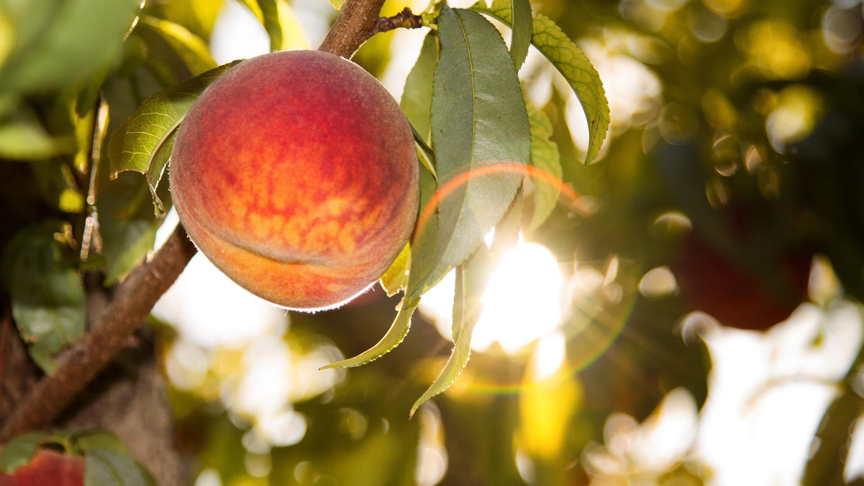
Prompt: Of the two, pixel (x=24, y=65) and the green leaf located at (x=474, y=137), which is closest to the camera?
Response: pixel (x=24, y=65)

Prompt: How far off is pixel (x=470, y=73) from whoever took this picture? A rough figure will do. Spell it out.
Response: twenty-seven centimetres

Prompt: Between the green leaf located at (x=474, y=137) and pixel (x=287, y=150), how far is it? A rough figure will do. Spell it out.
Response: five centimetres

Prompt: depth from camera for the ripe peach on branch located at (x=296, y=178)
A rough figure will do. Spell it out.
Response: twenty-six centimetres

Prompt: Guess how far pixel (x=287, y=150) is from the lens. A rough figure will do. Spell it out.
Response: twenty-six centimetres

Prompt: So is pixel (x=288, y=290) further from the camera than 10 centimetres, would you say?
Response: yes

